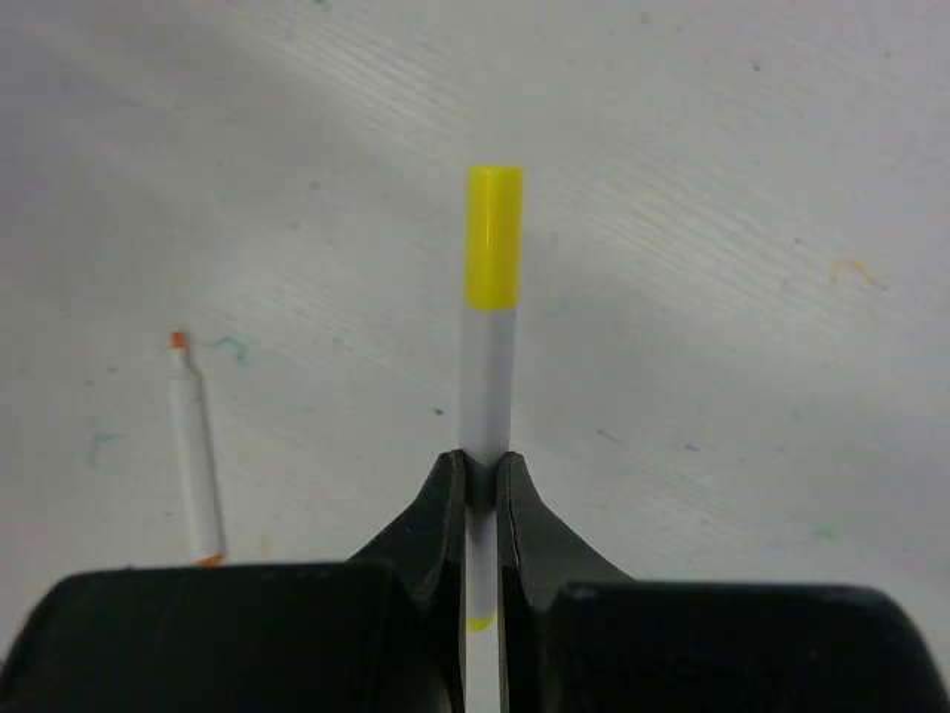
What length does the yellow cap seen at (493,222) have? 2.9 cm.
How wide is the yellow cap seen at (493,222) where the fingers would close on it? 1.1 cm.
